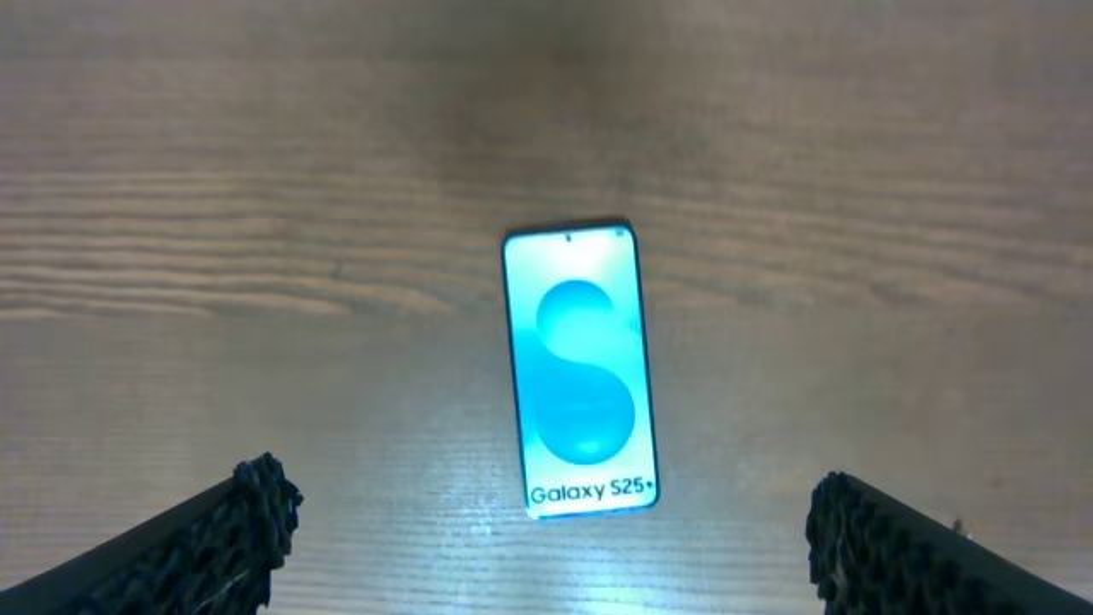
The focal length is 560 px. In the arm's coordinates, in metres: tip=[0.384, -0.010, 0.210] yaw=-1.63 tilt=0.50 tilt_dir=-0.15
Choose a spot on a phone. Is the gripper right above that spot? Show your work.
Phone: at (571, 262)
Where the gripper would land: (529, 385)
Gap right in the image: about 0.022 m
Gap up in the image: about 0.067 m
Image right, in the arm's axes = (cos(yaw), sin(yaw)) = (cos(-1.63), sin(-1.63)) = (-0.059, -0.998)
Image up, in the arm's axes = (-sin(yaw), cos(yaw)) = (0.998, -0.059)
Move = gap right * image right + gap up * image up = 0.022 * (-0.059, -0.998) + 0.067 * (0.998, -0.059) = (0.066, -0.026) m
Goal = tip + move = (0.384, -0.010) + (0.066, -0.026) = (0.450, -0.036) m
Distance to move = sqrt(0.066^2 + (-0.026)^2) = 0.071 m
Lined up (within 0.02 m)? 0.071 >= 0.02, so no
